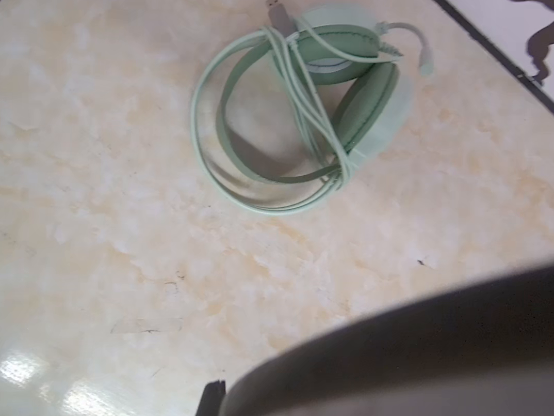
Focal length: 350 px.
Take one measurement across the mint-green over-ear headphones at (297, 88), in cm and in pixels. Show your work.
Actual size ≈ 18.5 cm
Edges: (243, 37), (370, 158)
Size in the image = √((370 - 243)² + (158 - 37)²) = 175 px
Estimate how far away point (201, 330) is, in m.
0.362
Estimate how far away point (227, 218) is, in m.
0.377
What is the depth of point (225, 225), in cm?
37.6
